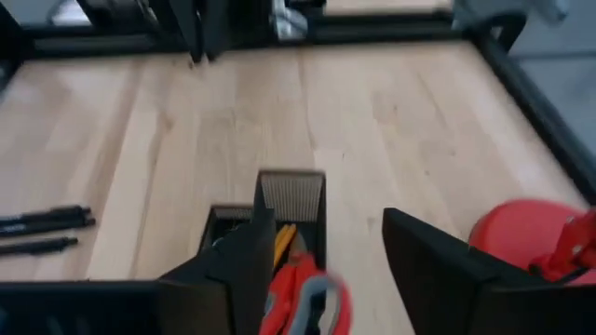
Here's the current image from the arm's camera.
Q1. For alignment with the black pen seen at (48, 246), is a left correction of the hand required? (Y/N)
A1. Y

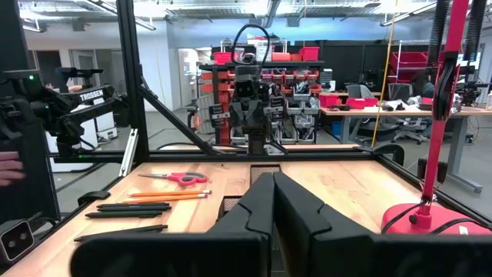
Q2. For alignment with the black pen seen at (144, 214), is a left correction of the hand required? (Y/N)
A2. Y

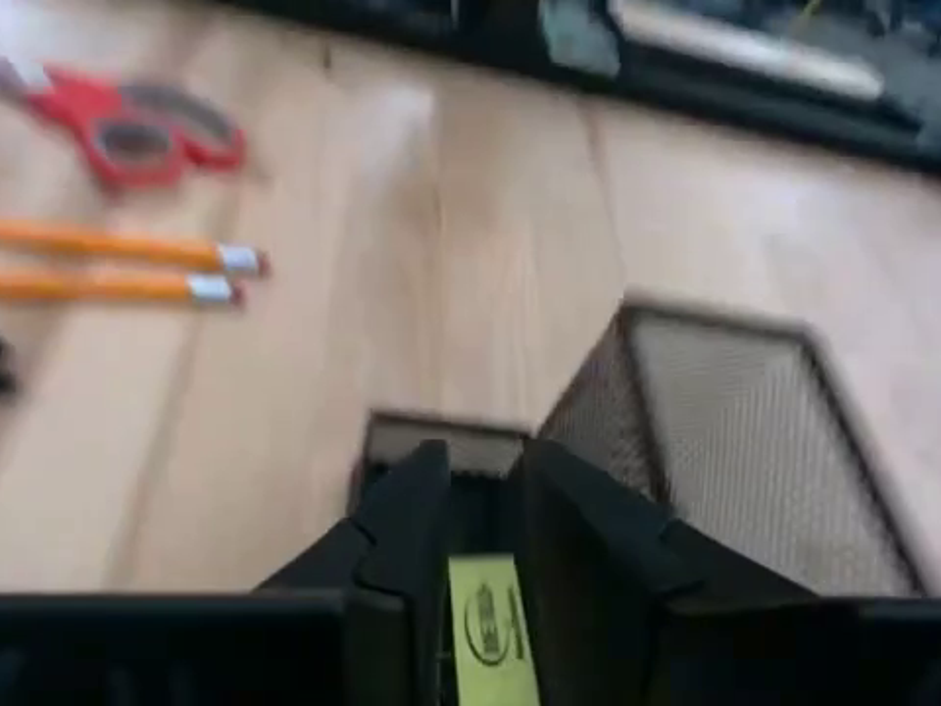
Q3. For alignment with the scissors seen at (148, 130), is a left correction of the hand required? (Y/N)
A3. Y

